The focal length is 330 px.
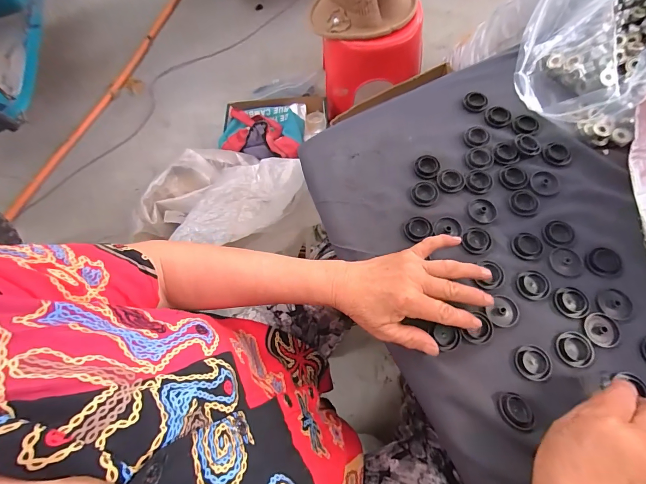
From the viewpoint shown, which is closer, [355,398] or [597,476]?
[597,476]

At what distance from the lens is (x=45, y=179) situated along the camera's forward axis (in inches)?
41.02

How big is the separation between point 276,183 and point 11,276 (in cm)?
43.0

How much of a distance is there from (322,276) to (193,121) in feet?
3.322

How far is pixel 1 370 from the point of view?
17.8 centimetres

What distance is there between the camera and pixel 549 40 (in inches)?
17.85

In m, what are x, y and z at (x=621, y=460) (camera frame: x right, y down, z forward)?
(0.213, 0.156, 0.238)

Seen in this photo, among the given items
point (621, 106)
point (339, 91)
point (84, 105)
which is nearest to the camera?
point (621, 106)

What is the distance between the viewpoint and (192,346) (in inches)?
11.22

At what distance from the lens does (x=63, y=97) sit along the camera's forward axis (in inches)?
49.44

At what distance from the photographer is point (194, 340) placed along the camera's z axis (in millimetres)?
292

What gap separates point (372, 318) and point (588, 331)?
0.742ft

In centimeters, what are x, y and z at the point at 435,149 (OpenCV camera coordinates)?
(15.1, -12.4, 44.9)

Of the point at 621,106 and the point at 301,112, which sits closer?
the point at 621,106

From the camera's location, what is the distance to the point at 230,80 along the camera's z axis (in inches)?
49.85

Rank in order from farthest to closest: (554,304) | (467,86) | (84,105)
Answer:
(84,105)
(467,86)
(554,304)

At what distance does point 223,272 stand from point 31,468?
0.224m

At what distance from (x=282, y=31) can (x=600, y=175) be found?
3.973 ft

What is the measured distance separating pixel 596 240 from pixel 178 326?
18.07 inches

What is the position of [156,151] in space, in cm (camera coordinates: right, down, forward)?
(-55.6, -30.1, 111.5)

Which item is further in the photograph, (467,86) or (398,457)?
(467,86)

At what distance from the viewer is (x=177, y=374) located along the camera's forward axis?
0.251 meters

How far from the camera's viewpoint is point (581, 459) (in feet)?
0.813
